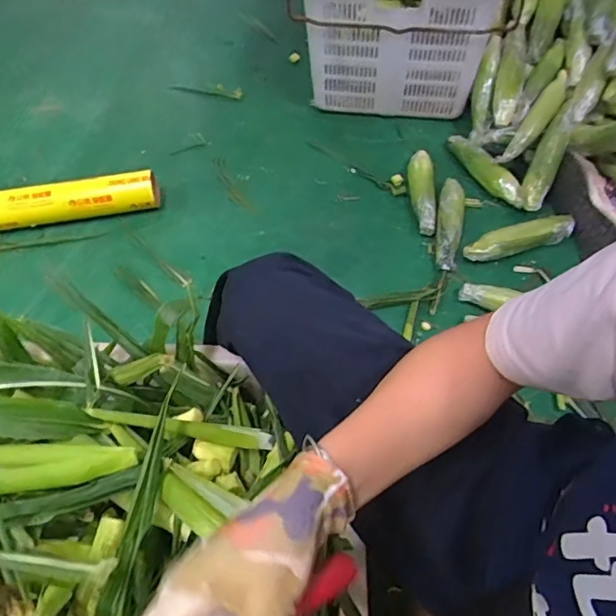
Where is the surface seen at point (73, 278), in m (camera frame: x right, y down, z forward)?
(-0.508, -0.064, 1.120)

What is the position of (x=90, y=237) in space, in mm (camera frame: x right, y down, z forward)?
(-501, -163, 1191)

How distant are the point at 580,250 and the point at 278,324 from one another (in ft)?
2.943

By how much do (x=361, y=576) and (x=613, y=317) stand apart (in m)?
0.340

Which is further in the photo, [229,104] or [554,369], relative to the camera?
[229,104]

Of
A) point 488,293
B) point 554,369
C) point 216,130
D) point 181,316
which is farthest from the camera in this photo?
point 216,130

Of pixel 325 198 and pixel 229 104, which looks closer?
pixel 325 198

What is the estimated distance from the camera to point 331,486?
0.317 metres

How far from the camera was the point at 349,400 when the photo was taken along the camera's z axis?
468 millimetres

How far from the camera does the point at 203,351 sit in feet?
2.001

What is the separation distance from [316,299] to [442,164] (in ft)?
3.052

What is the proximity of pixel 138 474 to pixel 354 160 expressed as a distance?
3.511 feet

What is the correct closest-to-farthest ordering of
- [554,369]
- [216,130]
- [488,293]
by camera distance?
[554,369]
[488,293]
[216,130]

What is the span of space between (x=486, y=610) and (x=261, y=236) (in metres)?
0.892

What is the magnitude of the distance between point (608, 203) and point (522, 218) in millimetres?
171

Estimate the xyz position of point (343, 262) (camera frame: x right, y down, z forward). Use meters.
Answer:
(0.083, -0.108, 1.218)

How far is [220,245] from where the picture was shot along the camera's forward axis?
1162mm

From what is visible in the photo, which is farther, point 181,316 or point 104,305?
point 104,305

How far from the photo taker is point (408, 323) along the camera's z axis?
1036mm

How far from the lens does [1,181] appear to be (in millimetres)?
1304

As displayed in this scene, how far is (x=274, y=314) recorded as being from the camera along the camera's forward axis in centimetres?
48.3

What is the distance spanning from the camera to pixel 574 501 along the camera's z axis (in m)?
0.389

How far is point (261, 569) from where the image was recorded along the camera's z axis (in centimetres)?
27.5
